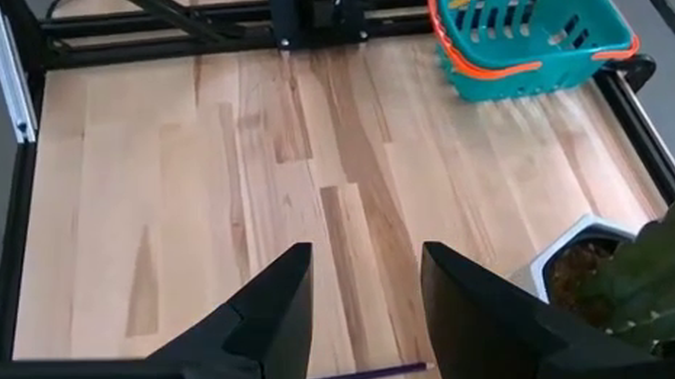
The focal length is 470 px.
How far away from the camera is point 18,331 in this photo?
445 mm

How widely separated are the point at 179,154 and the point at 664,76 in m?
2.048

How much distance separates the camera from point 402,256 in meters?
0.516

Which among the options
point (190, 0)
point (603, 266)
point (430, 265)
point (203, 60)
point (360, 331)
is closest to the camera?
point (430, 265)

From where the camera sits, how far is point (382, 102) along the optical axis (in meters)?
0.614

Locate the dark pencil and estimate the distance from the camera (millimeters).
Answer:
[365, 373], 453 millimeters

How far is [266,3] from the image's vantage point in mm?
657

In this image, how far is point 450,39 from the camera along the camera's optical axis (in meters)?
0.559

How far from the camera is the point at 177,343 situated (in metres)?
0.061

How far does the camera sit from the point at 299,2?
63.0cm

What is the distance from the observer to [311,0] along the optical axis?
23.33 inches

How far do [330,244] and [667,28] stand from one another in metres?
2.218

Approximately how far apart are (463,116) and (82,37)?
0.517 m

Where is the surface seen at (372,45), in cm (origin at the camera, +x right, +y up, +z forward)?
(4.9, 20.3, 66.2)

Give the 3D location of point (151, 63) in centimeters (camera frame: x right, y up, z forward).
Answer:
(-24.7, 16.8, 61.5)

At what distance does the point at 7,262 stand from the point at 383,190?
1.337 ft

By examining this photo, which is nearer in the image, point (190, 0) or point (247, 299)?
point (247, 299)

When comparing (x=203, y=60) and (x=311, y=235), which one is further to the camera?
(x=203, y=60)
